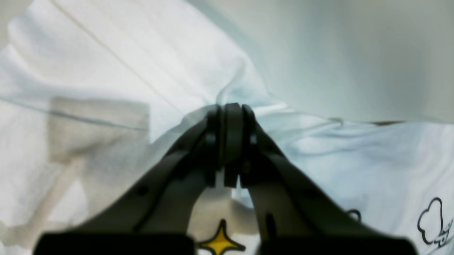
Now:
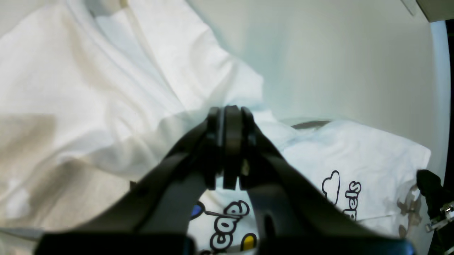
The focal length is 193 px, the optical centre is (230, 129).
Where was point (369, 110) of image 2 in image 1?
out of view
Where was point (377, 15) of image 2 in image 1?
out of view
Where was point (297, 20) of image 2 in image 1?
out of view
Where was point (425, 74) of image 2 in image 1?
out of view
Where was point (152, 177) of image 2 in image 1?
on the gripper
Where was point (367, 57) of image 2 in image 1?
out of view
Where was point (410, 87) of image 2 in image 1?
out of view
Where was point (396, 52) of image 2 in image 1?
out of view
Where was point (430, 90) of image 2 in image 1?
out of view
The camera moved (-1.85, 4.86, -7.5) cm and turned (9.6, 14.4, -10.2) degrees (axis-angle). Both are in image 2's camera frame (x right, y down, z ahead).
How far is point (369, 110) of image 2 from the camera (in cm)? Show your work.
Same point in image 1: out of view, so can't triangulate
Depth by eye ~ 28.3 cm
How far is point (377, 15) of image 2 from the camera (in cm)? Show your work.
Same point in image 1: out of view, so can't triangulate
Depth by eye ~ 30.5 cm
